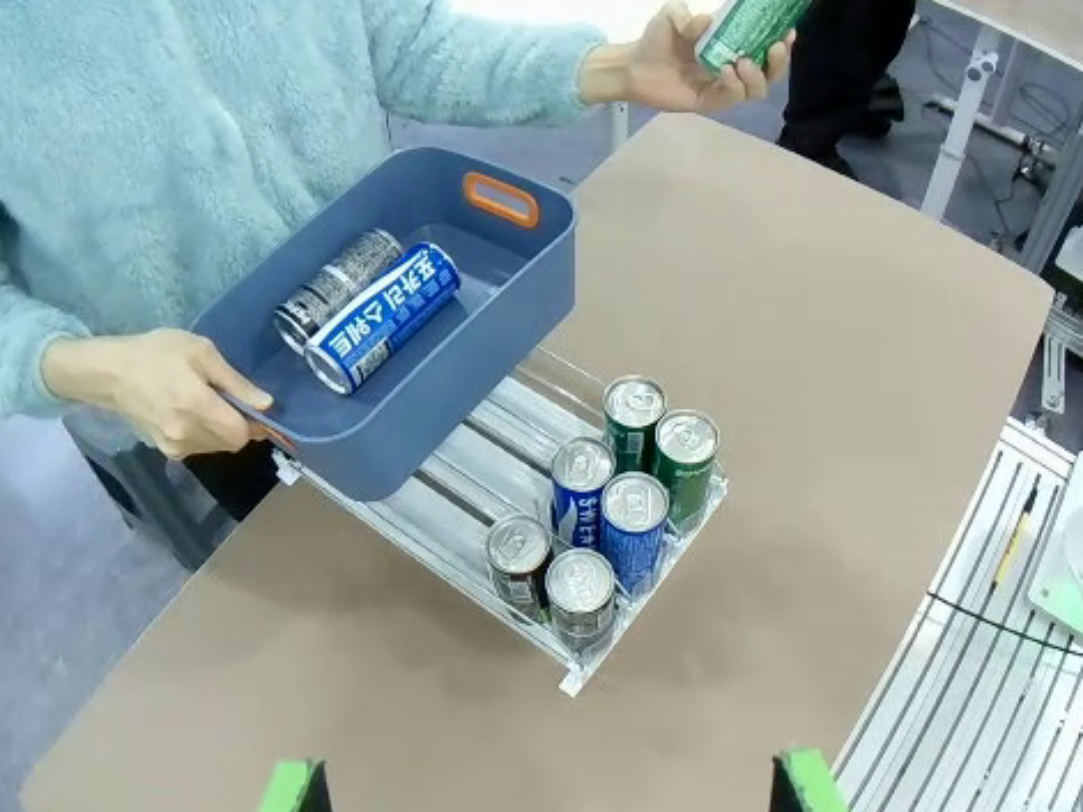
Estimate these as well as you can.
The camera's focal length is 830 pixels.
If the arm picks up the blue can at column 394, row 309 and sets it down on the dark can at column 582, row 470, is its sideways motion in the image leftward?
no
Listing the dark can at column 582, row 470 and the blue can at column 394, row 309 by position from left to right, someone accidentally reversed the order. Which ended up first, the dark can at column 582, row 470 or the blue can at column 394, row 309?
the dark can
